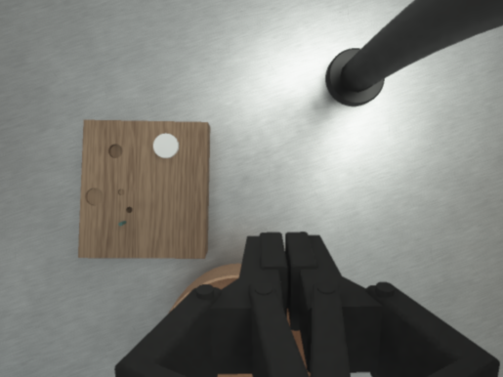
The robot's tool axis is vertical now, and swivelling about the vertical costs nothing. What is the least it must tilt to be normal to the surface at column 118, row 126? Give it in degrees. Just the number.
0
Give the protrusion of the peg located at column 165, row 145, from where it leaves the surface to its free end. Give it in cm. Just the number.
1
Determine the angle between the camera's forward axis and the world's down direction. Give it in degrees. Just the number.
3
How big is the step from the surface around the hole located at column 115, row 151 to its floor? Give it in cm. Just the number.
1
